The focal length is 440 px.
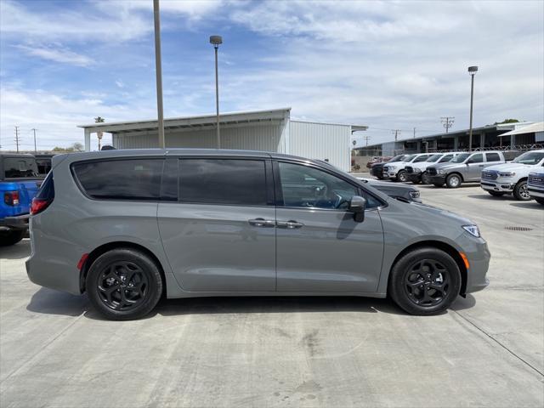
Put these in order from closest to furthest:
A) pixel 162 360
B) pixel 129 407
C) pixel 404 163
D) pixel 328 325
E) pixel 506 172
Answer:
pixel 129 407 < pixel 162 360 < pixel 328 325 < pixel 506 172 < pixel 404 163

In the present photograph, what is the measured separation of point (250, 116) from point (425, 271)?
1054 inches

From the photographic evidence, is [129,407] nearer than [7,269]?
Yes

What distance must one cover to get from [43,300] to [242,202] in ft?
9.02

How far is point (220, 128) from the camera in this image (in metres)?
35.1

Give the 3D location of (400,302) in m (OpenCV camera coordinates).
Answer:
(1.34, 1.02, 4.52)

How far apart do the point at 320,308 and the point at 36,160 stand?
7.17 m

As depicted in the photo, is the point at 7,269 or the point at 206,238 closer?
the point at 206,238

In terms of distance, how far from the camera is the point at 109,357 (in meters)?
3.66

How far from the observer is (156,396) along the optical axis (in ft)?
10.1

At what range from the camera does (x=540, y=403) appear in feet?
9.94

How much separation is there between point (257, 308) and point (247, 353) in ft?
3.40

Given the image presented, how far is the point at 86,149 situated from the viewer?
100 ft

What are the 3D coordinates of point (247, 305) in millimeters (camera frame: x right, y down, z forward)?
(-270, 1131, 4855)

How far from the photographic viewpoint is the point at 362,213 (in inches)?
172

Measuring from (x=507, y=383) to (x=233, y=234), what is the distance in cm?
262

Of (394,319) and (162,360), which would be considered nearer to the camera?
(162,360)

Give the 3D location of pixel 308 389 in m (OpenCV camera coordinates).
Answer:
(0.27, 1.35, 3.16)

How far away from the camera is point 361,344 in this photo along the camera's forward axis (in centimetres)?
388

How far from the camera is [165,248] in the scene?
437 cm

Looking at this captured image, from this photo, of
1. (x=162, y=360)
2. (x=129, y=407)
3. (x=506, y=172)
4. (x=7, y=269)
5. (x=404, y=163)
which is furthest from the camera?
(x=404, y=163)

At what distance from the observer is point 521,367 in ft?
11.6

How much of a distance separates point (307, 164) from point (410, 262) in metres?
1.46
